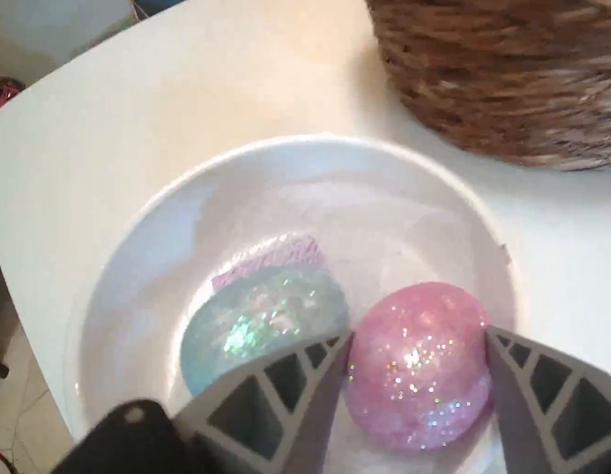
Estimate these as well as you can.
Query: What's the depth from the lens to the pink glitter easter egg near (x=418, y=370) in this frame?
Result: That's 0.106 m.
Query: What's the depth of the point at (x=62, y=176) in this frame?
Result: That's 0.265 m.
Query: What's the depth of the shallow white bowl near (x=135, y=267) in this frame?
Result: That's 0.166 m.
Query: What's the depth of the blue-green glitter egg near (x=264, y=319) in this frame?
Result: That's 0.132 m.
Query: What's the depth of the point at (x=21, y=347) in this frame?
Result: That's 1.110 m.
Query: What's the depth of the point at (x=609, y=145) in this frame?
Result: That's 0.185 m.
